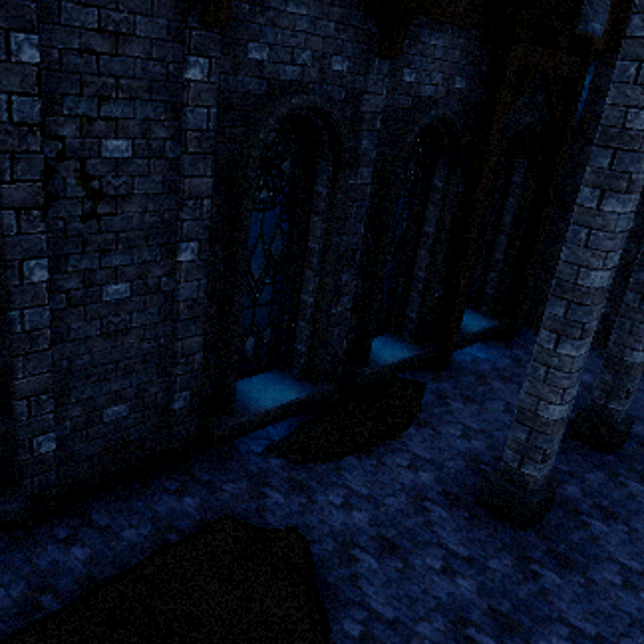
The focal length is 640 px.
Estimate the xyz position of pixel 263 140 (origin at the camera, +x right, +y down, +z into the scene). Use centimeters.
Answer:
(-69, -207, 743)

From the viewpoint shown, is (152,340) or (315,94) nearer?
(152,340)

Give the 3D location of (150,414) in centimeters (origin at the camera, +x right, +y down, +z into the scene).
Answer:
(-216, 117, 777)

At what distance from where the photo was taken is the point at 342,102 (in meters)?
8.66

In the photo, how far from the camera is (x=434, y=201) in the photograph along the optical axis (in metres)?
11.2

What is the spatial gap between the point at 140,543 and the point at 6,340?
2636mm

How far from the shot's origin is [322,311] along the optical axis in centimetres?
940

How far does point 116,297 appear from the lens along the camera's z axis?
6.88 metres

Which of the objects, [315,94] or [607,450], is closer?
[315,94]

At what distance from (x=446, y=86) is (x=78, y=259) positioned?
6629 millimetres

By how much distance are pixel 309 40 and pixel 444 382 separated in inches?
264

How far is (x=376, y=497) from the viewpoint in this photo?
8304mm

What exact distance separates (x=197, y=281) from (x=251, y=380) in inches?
94.1

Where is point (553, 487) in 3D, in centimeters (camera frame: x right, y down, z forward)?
(295, 216, 824)

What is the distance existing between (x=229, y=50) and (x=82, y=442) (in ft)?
15.3

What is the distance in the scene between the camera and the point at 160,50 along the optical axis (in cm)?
641

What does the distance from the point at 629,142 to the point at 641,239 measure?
28.0 feet

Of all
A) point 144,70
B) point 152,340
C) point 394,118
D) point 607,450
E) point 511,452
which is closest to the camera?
point 144,70

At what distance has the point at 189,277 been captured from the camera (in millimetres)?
7498

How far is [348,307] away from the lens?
33.3 feet

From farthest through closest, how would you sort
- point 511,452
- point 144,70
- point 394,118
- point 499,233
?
point 499,233 > point 394,118 > point 511,452 > point 144,70

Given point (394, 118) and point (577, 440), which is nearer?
point (394, 118)

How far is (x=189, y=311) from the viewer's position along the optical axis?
7659 mm
